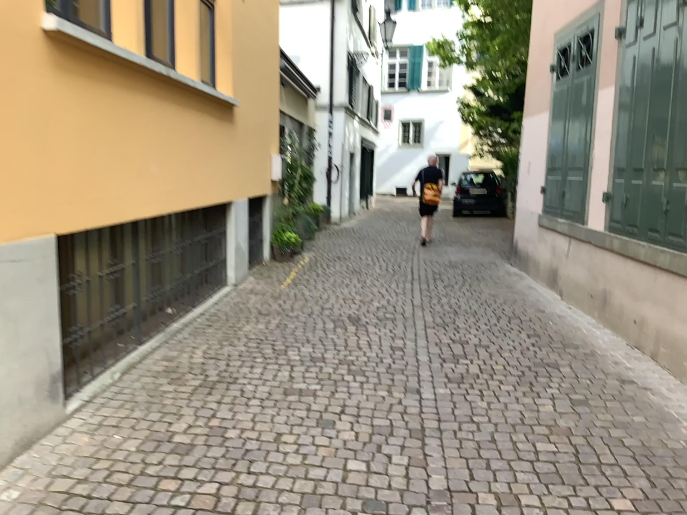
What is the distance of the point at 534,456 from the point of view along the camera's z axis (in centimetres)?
290

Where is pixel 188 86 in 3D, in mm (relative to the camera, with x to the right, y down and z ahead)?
(-1256, -1441, 4789)

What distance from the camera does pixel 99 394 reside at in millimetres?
3457

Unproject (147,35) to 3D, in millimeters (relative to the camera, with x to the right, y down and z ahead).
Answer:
(-1366, -1601, 4105)

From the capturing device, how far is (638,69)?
4.57 m

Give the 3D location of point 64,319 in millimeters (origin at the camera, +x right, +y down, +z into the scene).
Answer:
(-1549, 348, 3238)

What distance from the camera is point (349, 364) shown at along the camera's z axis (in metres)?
4.15

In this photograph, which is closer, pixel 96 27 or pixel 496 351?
pixel 96 27

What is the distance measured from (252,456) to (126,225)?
78.1 inches

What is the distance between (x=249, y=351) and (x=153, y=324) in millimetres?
792

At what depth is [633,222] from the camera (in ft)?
15.2

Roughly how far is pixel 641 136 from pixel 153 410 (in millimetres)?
4119

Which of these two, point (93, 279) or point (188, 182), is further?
point (188, 182)

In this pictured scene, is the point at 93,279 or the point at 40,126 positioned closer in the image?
the point at 40,126

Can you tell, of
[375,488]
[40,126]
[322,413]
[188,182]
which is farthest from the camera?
[188,182]

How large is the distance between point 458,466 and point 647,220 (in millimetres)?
2754

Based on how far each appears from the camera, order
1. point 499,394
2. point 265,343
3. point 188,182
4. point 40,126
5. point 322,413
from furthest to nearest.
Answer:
point 188,182 > point 265,343 > point 499,394 > point 322,413 > point 40,126

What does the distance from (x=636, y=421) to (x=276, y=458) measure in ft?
6.76

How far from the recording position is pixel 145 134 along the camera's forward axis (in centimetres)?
402

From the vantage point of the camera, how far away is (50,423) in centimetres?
295

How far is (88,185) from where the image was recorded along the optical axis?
10.7 ft

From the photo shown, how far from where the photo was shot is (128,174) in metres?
3.79

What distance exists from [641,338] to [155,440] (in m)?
3.61
